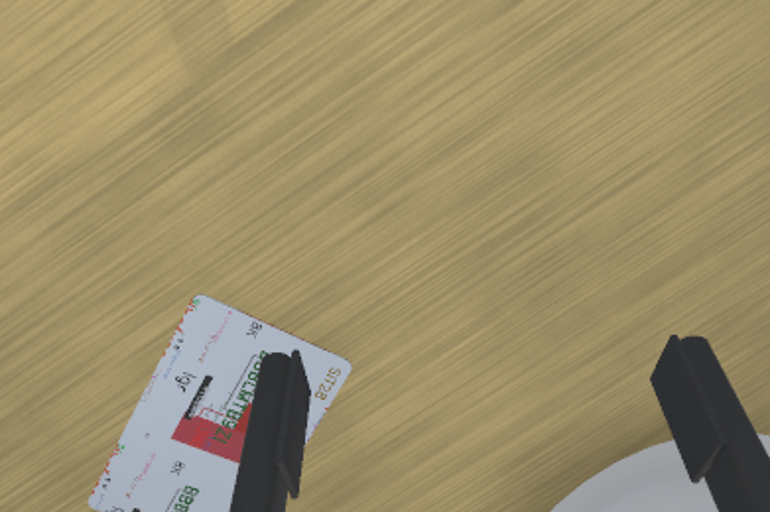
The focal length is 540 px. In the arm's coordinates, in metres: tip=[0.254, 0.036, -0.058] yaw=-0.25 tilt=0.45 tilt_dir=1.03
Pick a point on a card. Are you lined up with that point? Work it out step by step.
Card: at (201, 418)
Spot straight below the gripper: (454, 315)
Error right in the picture ≈ -0.084 m
Error up in the picture ≈ -0.027 m
Picture right, in the arm's axes = (cos(yaw), sin(yaw)) = (cos(-0.25), sin(-0.25)) = (0.969, -0.247)
Picture up, in the arm's axes = (-sin(yaw), cos(yaw)) = (0.247, 0.969)
Move = error right × picture right + error up × picture up = -0.084 × (0.969, -0.247) + (-0.027) × (0.247, 0.969) = (-0.088, -0.005) m
Target = tip + move = (0.254, 0.036) + (-0.088, -0.005) = (0.166, 0.031) m
Length of the move = √((-0.088)² + (-0.005)²) = 0.088 m
Lined up (within 0.02 m)? 0.088 ≥ 0.02, so no
